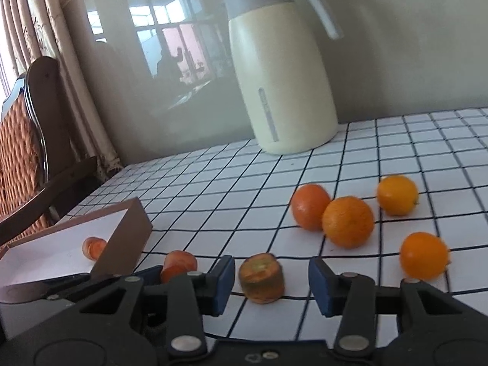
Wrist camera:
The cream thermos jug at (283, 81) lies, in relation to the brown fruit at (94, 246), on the right side of it in the image.
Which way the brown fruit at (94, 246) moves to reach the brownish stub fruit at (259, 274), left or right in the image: right.
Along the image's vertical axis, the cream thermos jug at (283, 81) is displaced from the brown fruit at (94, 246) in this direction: up.
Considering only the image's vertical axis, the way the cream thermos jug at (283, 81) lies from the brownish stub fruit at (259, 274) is up.
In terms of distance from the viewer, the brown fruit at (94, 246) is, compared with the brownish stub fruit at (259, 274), farther.
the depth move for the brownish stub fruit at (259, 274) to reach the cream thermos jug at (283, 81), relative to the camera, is farther
